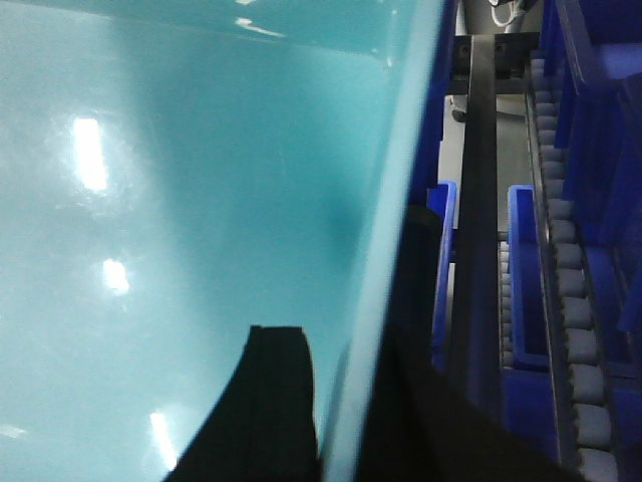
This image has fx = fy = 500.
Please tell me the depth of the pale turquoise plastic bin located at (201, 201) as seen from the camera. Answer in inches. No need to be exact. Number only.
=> 8
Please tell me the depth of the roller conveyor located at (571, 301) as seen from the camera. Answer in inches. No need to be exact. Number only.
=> 18
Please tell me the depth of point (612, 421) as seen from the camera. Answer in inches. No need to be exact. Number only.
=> 15
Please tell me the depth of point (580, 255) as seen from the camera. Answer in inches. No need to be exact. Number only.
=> 20
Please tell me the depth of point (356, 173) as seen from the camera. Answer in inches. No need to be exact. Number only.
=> 8
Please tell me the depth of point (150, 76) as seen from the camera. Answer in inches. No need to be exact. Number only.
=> 8
